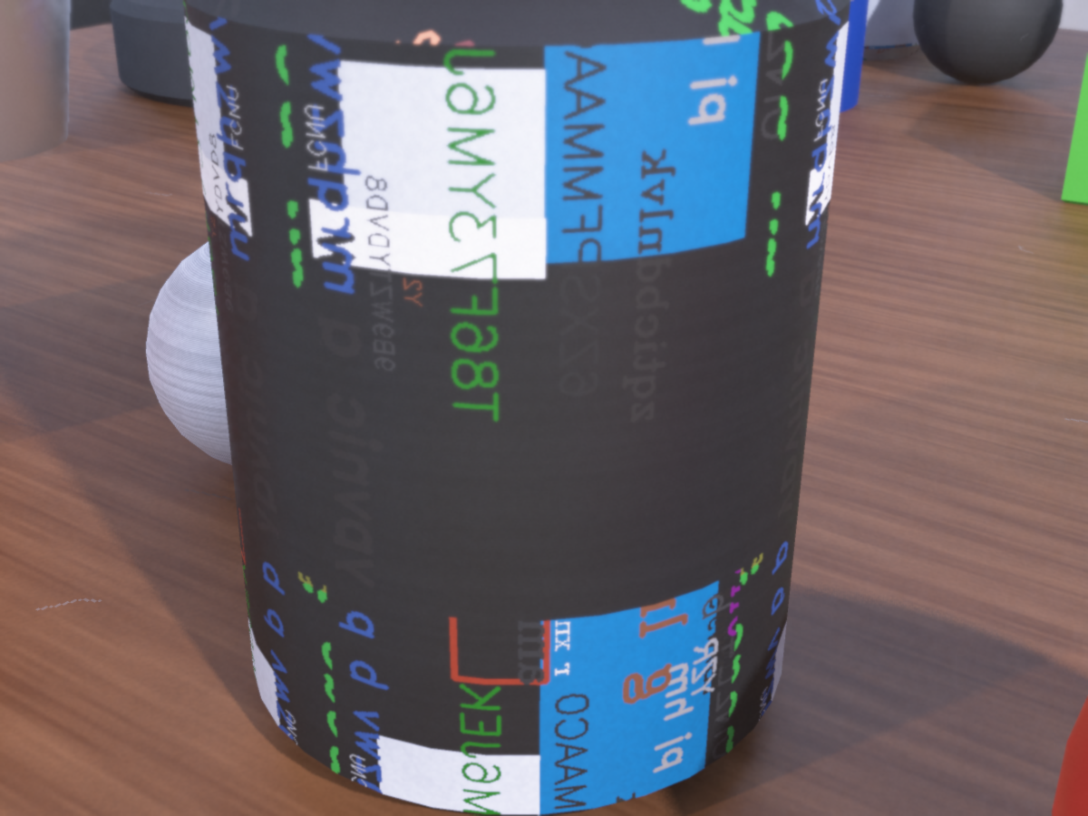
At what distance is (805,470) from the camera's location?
9.46 inches

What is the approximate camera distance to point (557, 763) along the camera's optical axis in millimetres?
149

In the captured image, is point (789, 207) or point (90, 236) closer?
point (789, 207)

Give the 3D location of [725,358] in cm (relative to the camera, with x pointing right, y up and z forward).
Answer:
(1.8, 0.5, 13.5)

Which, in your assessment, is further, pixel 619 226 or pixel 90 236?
pixel 90 236

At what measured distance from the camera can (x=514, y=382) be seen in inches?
5.07

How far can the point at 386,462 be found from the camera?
13.5cm

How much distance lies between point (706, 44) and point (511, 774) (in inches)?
3.21

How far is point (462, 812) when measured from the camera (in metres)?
0.158

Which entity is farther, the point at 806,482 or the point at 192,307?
the point at 806,482

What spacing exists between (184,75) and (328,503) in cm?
38.2

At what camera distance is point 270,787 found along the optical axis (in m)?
0.164

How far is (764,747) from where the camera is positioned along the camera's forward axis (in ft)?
0.564

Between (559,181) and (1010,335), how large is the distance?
0.206 metres

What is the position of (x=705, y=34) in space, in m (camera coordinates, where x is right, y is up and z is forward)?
(0.014, 0.033, 0.119)

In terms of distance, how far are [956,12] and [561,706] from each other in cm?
43.7

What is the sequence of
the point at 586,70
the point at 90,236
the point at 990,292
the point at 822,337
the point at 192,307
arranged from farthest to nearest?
1. the point at 90,236
2. the point at 990,292
3. the point at 822,337
4. the point at 192,307
5. the point at 586,70

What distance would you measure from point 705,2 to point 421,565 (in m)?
0.062

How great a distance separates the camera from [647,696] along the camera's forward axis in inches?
5.85

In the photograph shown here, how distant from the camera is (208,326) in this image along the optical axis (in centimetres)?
21.3

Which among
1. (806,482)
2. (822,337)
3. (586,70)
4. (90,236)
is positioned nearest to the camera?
(586,70)

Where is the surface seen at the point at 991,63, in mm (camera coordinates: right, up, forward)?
(173, 133, 516)

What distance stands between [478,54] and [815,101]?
37 mm
